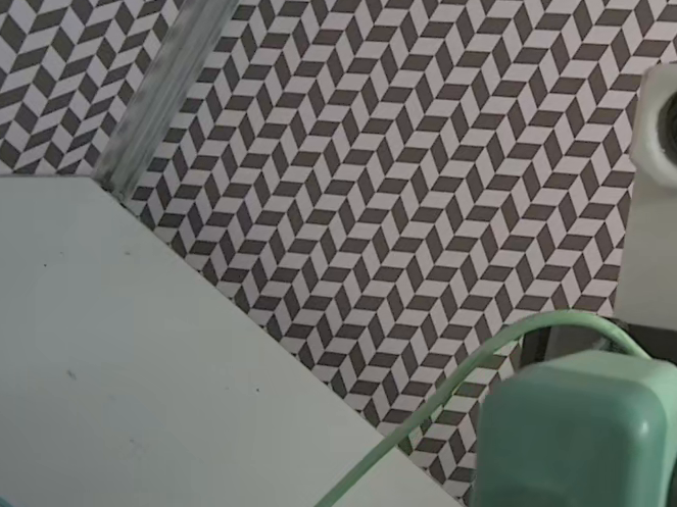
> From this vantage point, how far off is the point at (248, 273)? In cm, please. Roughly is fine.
90
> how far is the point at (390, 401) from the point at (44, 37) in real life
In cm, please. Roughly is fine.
48
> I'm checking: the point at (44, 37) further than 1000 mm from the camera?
No
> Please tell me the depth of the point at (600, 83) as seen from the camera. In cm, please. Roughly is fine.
68
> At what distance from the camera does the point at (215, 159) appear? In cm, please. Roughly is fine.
91
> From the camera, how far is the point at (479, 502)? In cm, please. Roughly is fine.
11
